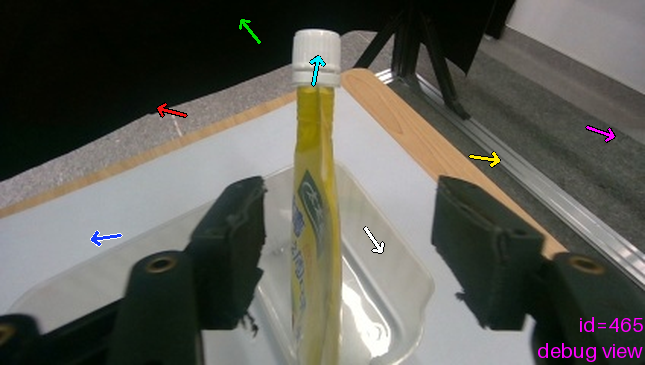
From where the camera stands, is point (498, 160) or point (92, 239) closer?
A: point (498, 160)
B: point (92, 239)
B: point (92, 239)

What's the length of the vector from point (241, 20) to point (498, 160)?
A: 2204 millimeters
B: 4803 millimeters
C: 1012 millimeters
C: 1012 millimeters

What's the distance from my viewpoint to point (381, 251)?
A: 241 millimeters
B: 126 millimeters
A: 241 millimeters

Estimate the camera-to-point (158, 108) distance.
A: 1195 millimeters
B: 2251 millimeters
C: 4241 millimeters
A: 1195 millimeters

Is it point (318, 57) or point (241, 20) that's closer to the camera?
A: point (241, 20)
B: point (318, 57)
B: point (318, 57)

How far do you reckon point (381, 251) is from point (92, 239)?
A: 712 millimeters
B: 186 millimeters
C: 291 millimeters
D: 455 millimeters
C: 291 millimeters

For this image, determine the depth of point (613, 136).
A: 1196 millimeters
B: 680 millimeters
A: 1196 millimeters

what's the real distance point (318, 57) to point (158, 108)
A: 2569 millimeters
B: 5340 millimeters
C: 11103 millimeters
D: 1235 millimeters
D: 1235 millimeters

